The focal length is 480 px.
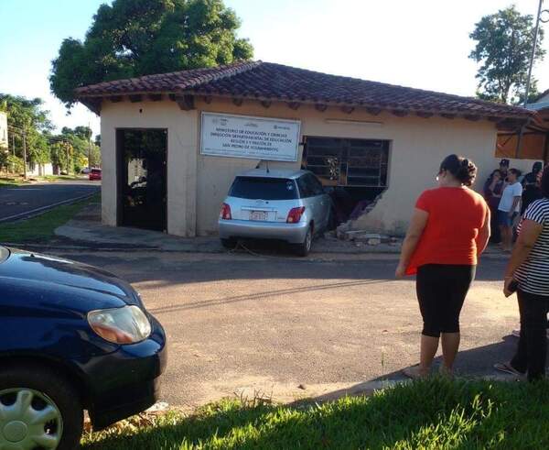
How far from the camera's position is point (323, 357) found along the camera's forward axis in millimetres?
4441

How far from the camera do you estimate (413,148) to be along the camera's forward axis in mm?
11758

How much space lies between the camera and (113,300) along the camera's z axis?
2.89m

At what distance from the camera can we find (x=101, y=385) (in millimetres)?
2586

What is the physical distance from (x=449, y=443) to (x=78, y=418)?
6.81 ft

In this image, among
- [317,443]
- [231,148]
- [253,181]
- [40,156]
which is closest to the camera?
[317,443]

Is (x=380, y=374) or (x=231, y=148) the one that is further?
(x=231, y=148)

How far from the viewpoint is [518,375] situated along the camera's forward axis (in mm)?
4082

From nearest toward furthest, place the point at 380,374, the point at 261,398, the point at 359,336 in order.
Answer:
the point at 261,398
the point at 380,374
the point at 359,336

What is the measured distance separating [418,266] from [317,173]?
29.0ft

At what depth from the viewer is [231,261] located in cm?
862

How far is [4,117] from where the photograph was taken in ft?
185

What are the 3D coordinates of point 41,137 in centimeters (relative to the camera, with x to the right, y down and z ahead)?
(-3195, -1193, 6569)

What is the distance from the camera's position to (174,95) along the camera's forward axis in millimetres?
10320

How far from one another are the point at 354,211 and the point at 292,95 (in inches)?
137

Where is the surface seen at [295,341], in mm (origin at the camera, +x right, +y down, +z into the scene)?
(207, 1169, 4816)

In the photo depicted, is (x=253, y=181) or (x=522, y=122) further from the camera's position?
(x=522, y=122)

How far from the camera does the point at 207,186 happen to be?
11.0 meters

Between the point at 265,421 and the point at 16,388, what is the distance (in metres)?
1.44

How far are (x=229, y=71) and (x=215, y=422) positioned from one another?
1079 centimetres

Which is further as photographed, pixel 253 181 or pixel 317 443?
pixel 253 181

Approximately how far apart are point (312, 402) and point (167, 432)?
1090 mm

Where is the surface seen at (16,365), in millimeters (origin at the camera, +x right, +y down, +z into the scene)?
(-1331, 721, 2465)
